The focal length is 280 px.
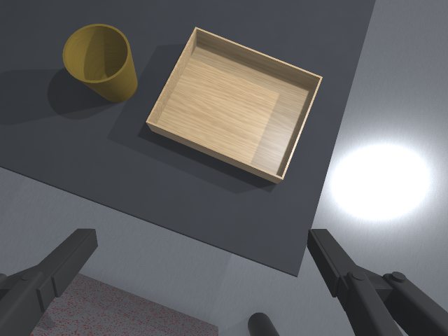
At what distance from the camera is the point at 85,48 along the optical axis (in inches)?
14.32

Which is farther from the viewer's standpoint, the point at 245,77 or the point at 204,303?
the point at 204,303

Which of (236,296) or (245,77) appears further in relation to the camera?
(236,296)

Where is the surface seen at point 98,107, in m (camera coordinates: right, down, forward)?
(-0.185, -0.090, 0.407)

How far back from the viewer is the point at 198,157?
1.295 feet

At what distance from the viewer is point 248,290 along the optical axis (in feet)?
3.507

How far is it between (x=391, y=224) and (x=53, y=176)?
1214mm

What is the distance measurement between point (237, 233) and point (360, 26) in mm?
384

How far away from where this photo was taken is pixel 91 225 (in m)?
1.102

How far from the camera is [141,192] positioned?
1.253 ft

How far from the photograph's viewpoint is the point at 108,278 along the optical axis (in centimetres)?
106.3

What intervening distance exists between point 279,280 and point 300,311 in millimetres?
133

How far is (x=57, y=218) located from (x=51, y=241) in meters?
0.090

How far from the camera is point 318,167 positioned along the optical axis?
397 millimetres

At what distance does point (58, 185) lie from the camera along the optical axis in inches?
14.99

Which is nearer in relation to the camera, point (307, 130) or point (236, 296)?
point (307, 130)

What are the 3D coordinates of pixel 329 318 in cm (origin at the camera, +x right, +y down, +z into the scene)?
(40.2, 57.6, 105.6)
